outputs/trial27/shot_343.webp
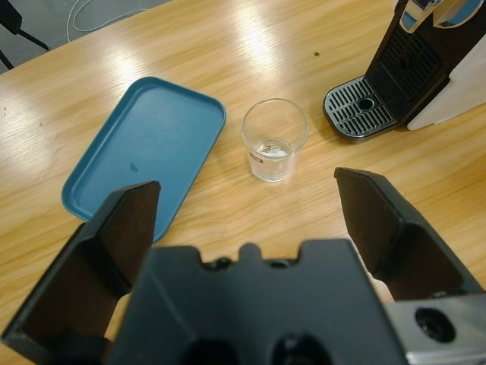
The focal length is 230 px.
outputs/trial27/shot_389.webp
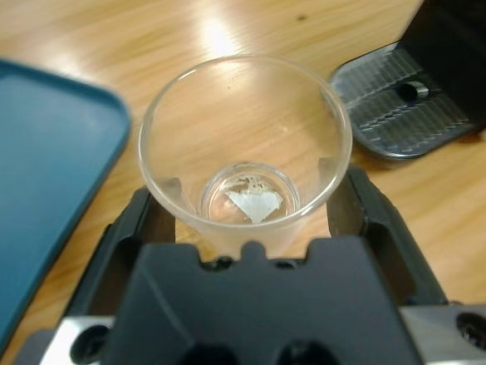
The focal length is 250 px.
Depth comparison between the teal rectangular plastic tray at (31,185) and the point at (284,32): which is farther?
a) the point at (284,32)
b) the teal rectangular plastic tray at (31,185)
a

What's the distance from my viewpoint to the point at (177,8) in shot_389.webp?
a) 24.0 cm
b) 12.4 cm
a

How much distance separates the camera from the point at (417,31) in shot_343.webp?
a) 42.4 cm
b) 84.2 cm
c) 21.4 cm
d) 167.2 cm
c

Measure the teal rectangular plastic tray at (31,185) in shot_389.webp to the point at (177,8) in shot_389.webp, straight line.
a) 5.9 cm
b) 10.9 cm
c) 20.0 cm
c

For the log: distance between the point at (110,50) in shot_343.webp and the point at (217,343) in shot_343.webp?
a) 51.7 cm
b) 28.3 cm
a

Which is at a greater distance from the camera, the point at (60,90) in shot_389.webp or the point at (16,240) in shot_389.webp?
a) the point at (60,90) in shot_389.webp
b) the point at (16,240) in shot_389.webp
a

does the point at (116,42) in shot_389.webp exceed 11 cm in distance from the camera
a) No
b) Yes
b

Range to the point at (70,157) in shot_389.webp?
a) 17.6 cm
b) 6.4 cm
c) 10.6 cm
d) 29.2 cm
a

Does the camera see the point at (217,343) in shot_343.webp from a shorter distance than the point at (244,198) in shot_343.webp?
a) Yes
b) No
a

